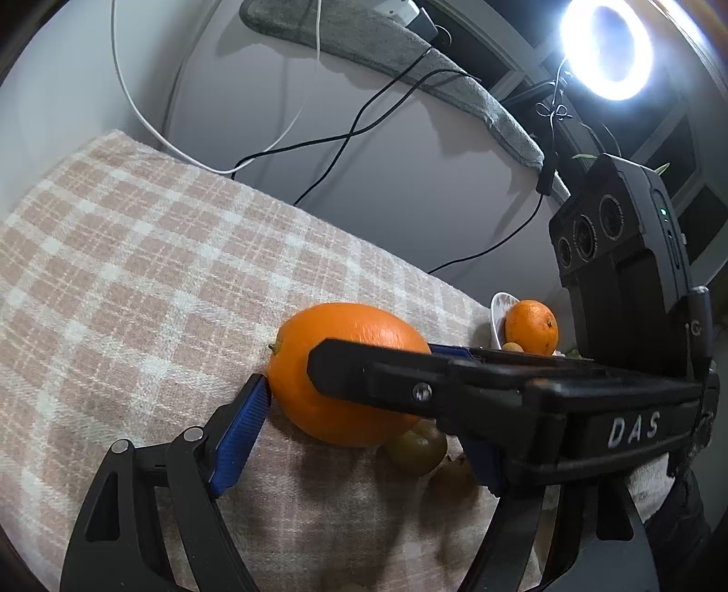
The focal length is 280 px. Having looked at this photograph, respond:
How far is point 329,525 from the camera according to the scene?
0.329ft

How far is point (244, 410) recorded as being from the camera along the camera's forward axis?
8.4 cm

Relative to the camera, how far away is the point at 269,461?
0.106 meters

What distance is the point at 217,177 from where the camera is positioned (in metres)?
0.181

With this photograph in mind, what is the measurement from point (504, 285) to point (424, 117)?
369mm

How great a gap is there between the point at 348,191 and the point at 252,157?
0.504 ft

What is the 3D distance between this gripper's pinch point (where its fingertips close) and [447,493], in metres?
0.096

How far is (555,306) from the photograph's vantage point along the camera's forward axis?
0.569m

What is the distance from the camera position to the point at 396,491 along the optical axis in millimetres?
128

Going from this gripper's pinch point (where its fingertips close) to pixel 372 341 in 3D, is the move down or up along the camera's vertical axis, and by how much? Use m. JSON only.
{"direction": "up", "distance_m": 0.020}

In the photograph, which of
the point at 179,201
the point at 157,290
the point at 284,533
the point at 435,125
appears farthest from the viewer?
the point at 435,125

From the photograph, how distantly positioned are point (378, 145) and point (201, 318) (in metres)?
0.295

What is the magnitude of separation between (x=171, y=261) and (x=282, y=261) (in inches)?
2.84

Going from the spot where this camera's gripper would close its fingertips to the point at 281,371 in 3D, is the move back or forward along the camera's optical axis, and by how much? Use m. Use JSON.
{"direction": "back", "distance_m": 0.030}

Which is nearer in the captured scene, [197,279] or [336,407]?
[336,407]

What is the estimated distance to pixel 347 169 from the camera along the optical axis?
336 millimetres

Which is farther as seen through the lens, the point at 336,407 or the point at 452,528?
the point at 452,528

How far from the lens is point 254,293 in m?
0.151

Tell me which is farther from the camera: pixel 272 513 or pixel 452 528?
pixel 452 528

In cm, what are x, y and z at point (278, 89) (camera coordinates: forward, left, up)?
(24.4, 9.2, 24.6)

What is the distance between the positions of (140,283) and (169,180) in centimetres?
9.2

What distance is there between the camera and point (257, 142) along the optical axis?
0.296 meters

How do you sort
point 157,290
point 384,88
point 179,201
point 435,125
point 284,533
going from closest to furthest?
point 284,533 < point 157,290 < point 179,201 < point 384,88 < point 435,125

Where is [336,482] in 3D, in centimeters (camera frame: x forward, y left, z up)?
(11.6, 1.1, -8.7)

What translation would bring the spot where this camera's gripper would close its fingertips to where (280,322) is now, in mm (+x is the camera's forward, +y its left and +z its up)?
(20, 43, 24)

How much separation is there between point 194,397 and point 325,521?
0.270 feet

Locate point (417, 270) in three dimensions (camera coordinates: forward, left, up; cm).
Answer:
(27.3, -5.8, 3.2)
